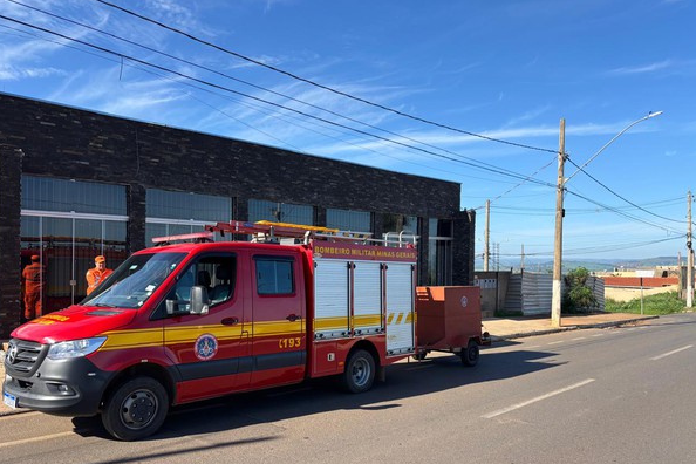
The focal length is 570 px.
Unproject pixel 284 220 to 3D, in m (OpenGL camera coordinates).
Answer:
(-2.01, 0.35, -17.84)

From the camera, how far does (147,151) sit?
1423cm

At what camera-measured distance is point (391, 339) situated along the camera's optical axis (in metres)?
9.46

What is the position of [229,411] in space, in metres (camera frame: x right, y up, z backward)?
(-1.58, -2.40, -7.53)

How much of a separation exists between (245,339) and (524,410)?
3.89 meters

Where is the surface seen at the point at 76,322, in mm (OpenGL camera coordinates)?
(-2904, -972, -6045)

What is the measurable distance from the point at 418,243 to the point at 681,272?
39.6 m

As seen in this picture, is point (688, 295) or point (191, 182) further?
point (688, 295)

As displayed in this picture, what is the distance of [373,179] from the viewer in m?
20.7

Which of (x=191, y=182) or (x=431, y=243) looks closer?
(x=191, y=182)

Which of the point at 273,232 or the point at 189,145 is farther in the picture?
the point at 189,145

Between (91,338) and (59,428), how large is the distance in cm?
156

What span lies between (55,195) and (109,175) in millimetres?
1287

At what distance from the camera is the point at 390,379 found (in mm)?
10228

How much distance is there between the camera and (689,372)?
441 inches

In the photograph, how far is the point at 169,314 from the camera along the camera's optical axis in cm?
645

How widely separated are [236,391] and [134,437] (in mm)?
1392

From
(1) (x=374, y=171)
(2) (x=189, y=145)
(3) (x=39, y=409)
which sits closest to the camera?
(3) (x=39, y=409)

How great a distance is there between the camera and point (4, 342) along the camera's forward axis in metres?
11.4

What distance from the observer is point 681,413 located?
302 inches

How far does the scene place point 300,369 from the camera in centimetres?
789

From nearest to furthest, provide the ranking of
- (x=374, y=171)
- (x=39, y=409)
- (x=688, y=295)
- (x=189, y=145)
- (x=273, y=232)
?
1. (x=39, y=409)
2. (x=273, y=232)
3. (x=189, y=145)
4. (x=374, y=171)
5. (x=688, y=295)

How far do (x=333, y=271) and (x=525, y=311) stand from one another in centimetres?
2010
